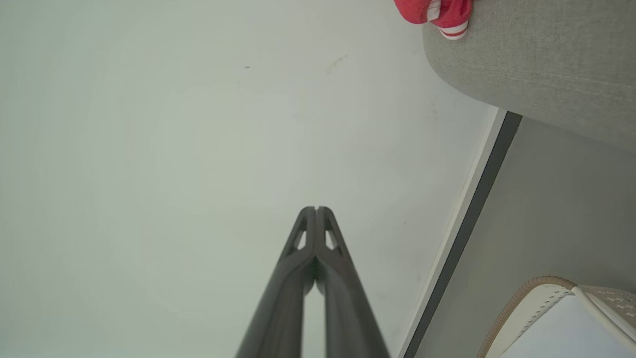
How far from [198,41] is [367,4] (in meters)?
0.315

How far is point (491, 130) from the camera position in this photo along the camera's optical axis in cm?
58.7

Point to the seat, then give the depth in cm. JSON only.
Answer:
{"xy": [559, 61], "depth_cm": 17.6}

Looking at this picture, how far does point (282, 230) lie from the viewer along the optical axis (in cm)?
66.6

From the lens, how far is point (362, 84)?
21.28 inches

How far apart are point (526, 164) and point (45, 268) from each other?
1249mm

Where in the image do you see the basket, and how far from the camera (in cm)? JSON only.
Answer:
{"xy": [538, 307], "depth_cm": 37.1}

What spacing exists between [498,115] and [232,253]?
2.350 feet

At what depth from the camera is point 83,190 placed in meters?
0.603

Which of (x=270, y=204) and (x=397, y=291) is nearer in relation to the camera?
(x=270, y=204)

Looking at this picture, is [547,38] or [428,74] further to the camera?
[428,74]

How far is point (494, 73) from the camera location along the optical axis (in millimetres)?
251

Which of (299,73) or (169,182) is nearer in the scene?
(299,73)

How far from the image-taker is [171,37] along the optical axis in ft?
1.621

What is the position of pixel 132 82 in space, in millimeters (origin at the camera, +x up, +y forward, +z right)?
(188, 521, -363)

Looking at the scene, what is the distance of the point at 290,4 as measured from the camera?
48.2 centimetres

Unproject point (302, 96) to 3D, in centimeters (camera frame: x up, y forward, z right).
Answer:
(16.5, 54.5, -3.2)

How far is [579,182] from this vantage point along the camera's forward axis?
45.7cm

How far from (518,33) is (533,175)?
479mm
